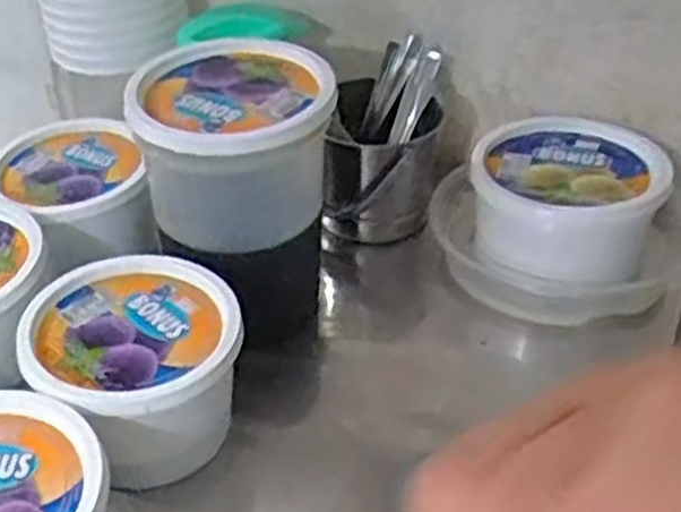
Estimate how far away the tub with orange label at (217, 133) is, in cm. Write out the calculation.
Opposite edges: (230, 38), (230, 253)
Physical size ≈ 18.6 cm
Apparent size = 253 - 38 = 215 px
Focal length ≈ 880 px
Distance = focal length * physical size / apparent size = 880 * 18.6 / 215 = 76.1 cm
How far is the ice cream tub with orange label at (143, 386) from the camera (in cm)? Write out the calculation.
Opposite edges: (134, 254), (134, 490)
Physical size ≈ 19.3 cm
Apparent size = 490 - 254 = 236 px
Distance = focal length * physical size / apparent size = 880 * 19.3 / 236 = 72.0 cm
